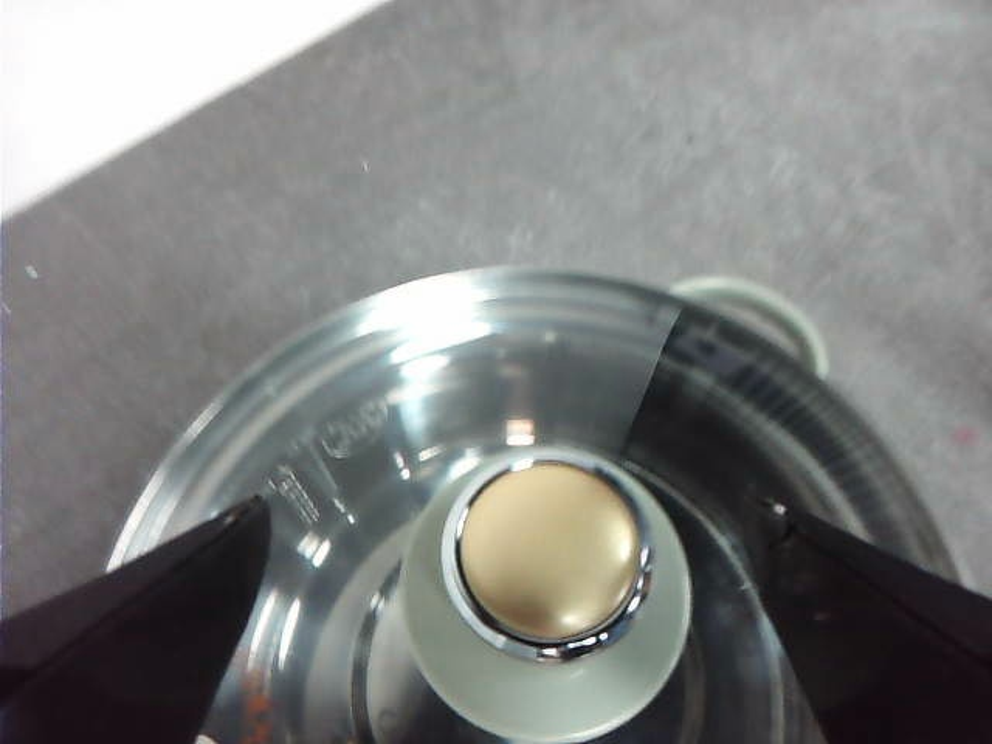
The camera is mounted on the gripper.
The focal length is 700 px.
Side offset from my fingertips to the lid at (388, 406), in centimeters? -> 4.2 cm left
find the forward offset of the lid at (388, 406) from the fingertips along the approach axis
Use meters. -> 0.112 m
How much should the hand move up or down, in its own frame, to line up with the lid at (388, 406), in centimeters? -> 2.6 cm down
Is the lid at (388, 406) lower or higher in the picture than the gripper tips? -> higher
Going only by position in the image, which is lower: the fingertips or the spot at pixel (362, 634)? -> the spot at pixel (362, 634)
